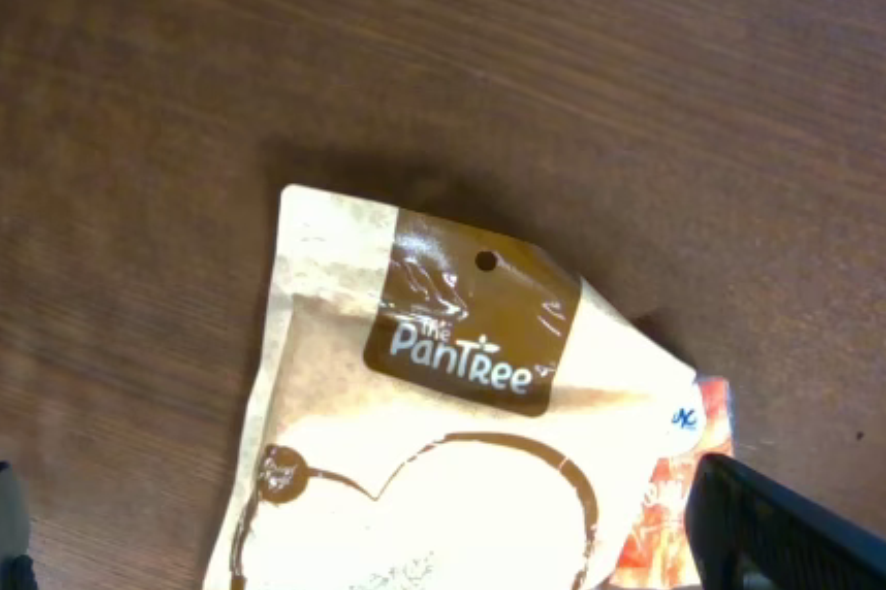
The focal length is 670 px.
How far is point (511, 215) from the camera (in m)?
0.27
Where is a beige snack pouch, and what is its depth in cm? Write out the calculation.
Pixel: (463, 399)
Opposite edges: (248, 407), (645, 486)
Size in the image = sqrt((645 - 248)**2 + (486 - 407)**2) = 405 px
Actual size ~ 15.1 cm
Depth = focal length * actual size / size in the image = 670 * 15.1 / 405 = 25.0 cm
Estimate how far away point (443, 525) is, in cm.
25.2
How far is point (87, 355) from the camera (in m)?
0.27
